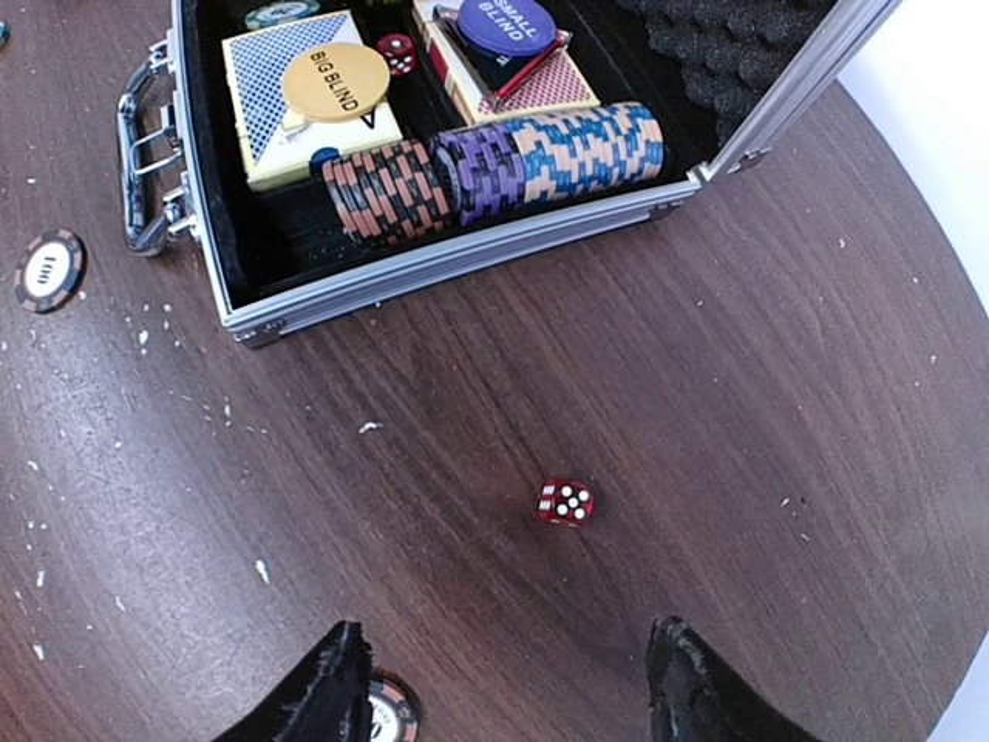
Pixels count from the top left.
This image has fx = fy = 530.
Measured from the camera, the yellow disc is 190 millimetres away.
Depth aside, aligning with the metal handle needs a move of 143 millimetres left and 65 millimetres up.
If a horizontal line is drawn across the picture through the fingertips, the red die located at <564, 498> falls above it.
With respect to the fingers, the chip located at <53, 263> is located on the left.
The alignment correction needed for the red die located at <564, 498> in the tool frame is 22 millimetres right and 37 millimetres down.
